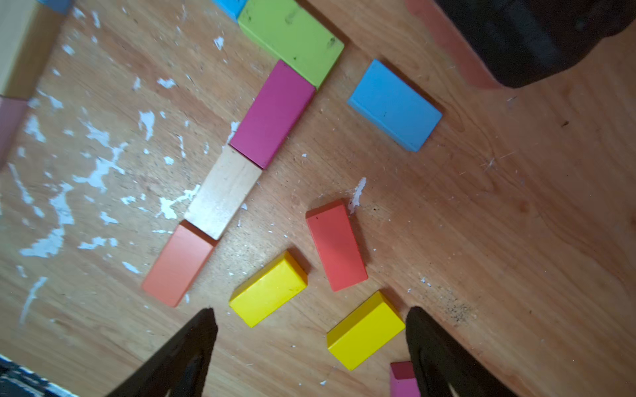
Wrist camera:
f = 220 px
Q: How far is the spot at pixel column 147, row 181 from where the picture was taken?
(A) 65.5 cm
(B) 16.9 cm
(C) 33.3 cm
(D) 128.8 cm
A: B
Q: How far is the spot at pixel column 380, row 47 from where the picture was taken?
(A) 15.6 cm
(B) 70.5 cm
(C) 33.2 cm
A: A
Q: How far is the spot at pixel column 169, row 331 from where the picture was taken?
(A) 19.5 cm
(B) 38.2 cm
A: A
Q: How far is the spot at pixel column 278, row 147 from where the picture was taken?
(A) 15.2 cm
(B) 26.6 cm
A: A
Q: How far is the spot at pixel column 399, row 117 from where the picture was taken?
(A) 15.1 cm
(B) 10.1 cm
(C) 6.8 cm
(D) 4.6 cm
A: A
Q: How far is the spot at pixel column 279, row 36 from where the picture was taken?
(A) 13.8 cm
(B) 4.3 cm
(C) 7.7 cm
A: A
